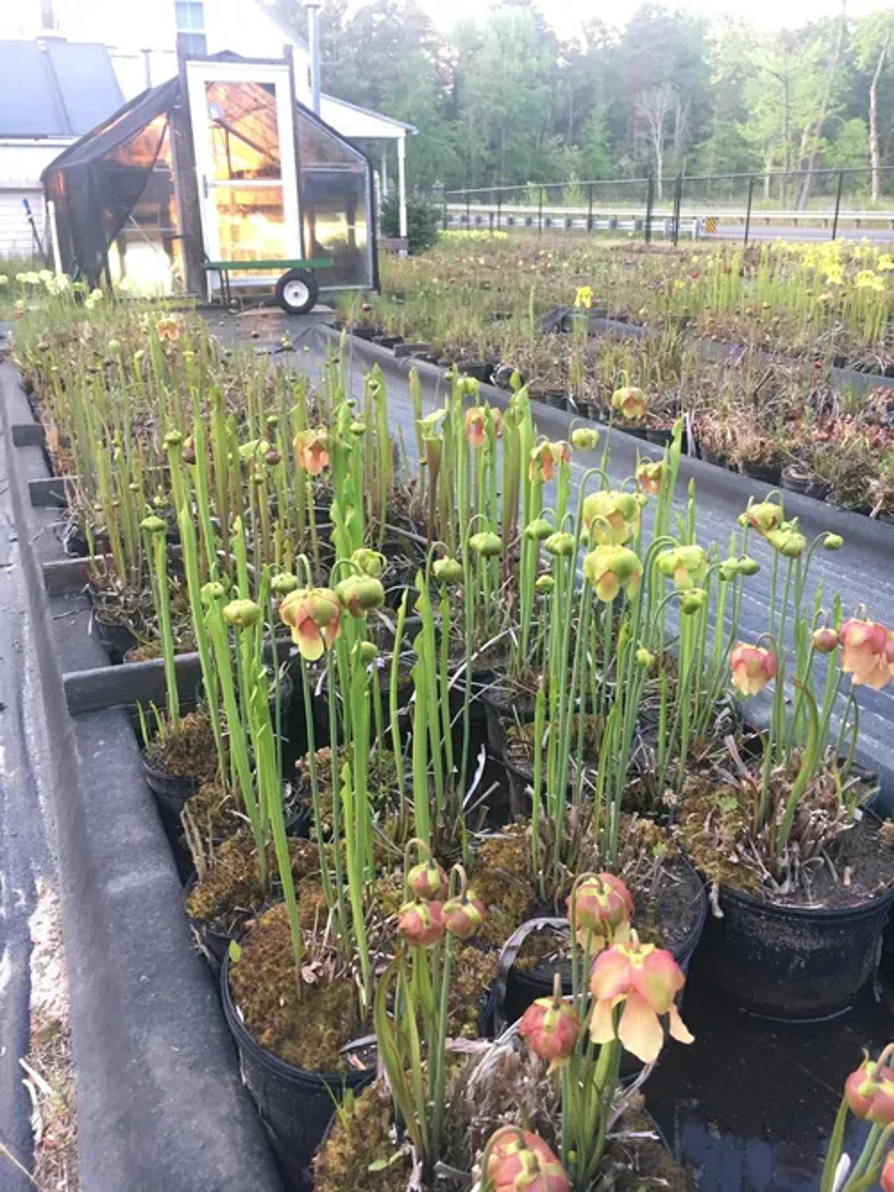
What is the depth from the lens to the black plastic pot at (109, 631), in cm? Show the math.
Edges: (89, 590), (124, 661)
Physical size across the line of sight ~ 20.9 cm
Size in pixels = sqrt((124 - 89)**2 + (661 - 590)**2) = 79 px
Focal length ~ 930 px
Depth = focal length * physical size / size in pixels = 930 * 20.9 / 79 = 246.0 cm
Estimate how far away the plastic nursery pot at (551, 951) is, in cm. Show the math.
Edges: (494, 980), (707, 908)
Physical size across the line of sight ~ 32.3 cm
Size in pixels = sqrt((707 - 494)**2 + (980 - 908)**2) = 225 px
Depth = focal length * physical size / size in pixels = 930 * 32.3 / 225 = 133.5 cm
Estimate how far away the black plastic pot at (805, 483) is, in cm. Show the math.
Edges: (781, 476), (829, 491)
Physical size across the line of sight ~ 19.5 cm
Size in pixels = sqrt((829 - 781)**2 + (491 - 476)**2) = 50 px
Depth = focal length * physical size / size in pixels = 930 * 19.5 / 50 = 362.7 cm
